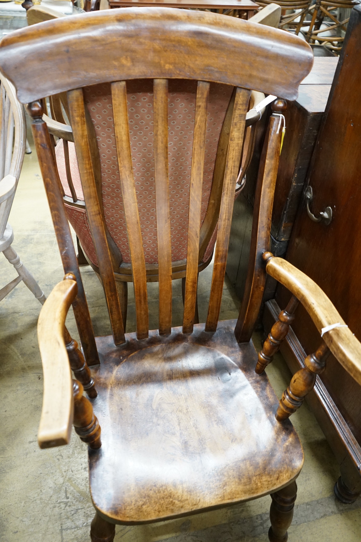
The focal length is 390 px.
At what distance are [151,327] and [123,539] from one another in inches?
28.5

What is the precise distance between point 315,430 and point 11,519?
938 millimetres

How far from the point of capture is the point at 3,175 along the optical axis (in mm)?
1277

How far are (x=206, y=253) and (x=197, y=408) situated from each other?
508mm

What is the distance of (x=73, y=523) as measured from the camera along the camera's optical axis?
1.05 m

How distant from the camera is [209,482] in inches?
27.1

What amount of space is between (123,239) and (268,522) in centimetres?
88

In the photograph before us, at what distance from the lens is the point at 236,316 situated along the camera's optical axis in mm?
1627

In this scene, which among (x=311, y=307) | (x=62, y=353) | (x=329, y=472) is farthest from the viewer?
(x=329, y=472)

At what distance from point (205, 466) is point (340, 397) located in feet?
1.66

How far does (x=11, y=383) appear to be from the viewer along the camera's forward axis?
136 centimetres

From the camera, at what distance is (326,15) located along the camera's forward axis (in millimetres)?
3787

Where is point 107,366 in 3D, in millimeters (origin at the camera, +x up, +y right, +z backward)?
(-214, -164, -868)

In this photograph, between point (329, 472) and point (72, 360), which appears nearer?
point (72, 360)

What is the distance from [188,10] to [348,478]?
115 centimetres

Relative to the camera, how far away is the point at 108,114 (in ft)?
2.63

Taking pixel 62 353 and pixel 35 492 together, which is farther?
pixel 35 492

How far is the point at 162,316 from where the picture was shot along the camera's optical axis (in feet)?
3.01

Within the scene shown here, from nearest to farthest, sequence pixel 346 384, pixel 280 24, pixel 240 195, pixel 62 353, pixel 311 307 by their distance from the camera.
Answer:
pixel 62 353, pixel 311 307, pixel 346 384, pixel 240 195, pixel 280 24

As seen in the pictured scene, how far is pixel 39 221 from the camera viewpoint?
211 cm

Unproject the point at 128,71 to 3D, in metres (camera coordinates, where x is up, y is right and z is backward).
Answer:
(0.34, -0.09, -0.66)

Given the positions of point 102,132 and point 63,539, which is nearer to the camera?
point 102,132

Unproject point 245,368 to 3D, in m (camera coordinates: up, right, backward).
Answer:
(-0.22, 0.15, -0.89)
